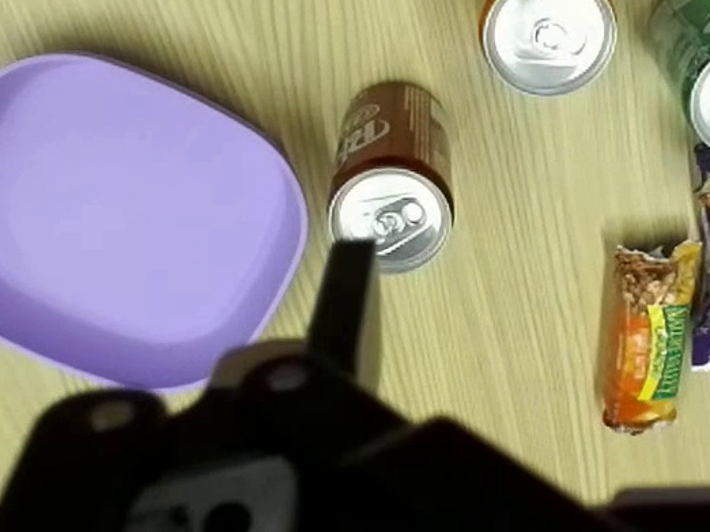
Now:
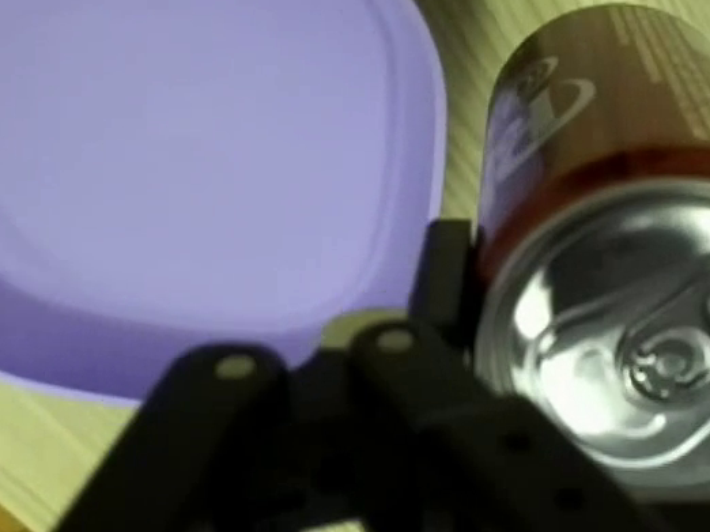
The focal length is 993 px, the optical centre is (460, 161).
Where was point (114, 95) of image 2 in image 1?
[110, 183]
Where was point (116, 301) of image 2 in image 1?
[54, 295]
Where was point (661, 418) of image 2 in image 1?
hidden
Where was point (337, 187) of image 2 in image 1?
[219, 270]
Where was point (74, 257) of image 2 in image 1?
[39, 262]
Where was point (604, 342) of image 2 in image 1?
hidden
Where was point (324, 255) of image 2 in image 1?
[196, 305]
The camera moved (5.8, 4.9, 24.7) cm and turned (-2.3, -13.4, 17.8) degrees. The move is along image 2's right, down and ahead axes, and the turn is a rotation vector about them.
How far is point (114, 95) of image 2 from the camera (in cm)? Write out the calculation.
In image 1: (110, 183)
Lens distortion: small
Without the rotation = (110, 183) rotated by (2.3, 13.4, -17.8) degrees = (368, 209)
Disparity in x = 368 − 114 = 254 px
Pixels from centre = 368 − 460 = -92 px
Depth = (focal length × move right − pixels from centre × move ahead) ÷ disparity = (993 × 5.8 − (-92) × 24.7) ÷ 254 = (5759.4 − (-2272.4)) ÷ 254 = 8031.8 ÷ 254 = 31.6 cm
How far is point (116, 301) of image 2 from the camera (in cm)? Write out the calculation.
In image 1: (54, 295)
Lens distortion: small
Without the rotation = (54, 295) rotated by (2.3, 13.4, -17.8) degrees = (353, 324)
Disparity in x = 353 − 116 = 237 px
Pixels from centre = 353 − 460 = -107 px
Depth = (focal length × move right − pixels from centre × move ahead) ÷ disparity = (993 × 5.8 − (-107) × 24.7) ÷ 237 = (5759.4 − (-2642.9)) ÷ 237 = 8402.3 ÷ 237 = 35.5 cm
